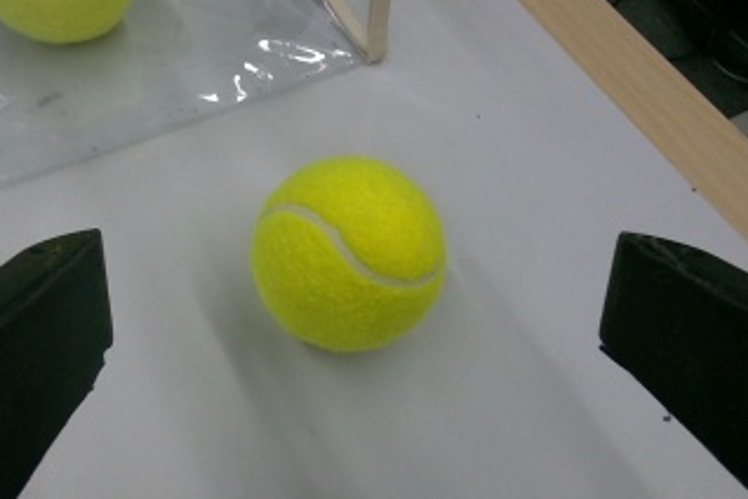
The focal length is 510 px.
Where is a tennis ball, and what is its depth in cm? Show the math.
Pixel: (349, 236)
Edge pixels: (348, 158), (348, 351)
Apparent size = 351 - 158 = 193 px
Actual size: about 6.1 cm
Distance = focal length * actual size / apparent size = 510 * 6.1 / 193 = 16.1 cm
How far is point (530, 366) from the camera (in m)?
0.21
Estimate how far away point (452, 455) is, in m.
0.18
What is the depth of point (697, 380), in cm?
7.2
